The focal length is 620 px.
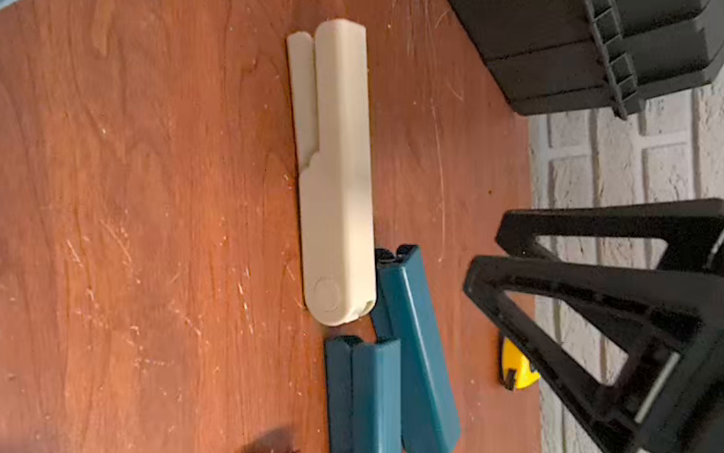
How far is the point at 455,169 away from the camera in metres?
0.526

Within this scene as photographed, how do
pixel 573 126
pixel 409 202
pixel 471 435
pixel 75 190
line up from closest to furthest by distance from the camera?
1. pixel 75 190
2. pixel 409 202
3. pixel 471 435
4. pixel 573 126

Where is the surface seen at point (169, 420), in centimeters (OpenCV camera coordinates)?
(-8.1, 7.5, 24.6)

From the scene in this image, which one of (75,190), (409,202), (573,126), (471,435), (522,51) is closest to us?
(75,190)

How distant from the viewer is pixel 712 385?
206mm

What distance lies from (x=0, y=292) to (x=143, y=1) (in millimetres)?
125

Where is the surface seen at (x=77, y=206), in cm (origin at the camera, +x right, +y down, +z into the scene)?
(-10.4, -0.6, 21.4)

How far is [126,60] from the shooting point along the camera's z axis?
9.38 inches

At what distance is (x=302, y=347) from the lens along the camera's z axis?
32.9 cm

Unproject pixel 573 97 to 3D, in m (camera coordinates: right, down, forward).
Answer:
(0.196, -0.113, 0.629)

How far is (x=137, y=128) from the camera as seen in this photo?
241 millimetres

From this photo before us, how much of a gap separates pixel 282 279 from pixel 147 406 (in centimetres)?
10.2

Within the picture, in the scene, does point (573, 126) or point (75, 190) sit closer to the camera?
point (75, 190)

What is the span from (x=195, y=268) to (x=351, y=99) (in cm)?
12.1

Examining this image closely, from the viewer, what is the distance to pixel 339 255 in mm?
325

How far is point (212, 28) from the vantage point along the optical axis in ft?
0.928

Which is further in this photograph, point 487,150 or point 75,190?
point 487,150

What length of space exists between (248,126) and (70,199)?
10.8 cm

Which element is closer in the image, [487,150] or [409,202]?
[409,202]

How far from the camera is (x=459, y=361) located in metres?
0.516

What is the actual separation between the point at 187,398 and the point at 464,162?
0.353 m

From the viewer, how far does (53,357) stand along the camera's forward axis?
0.202 m

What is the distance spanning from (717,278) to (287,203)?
192mm
